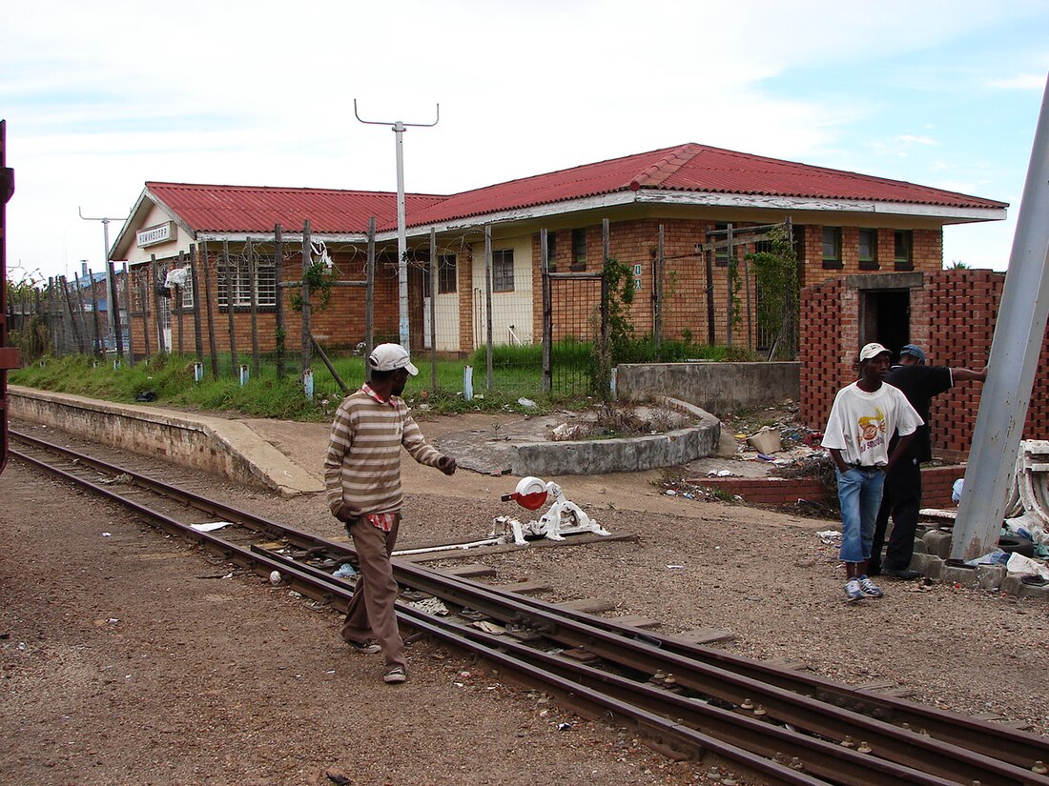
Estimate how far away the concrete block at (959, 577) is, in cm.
808.6
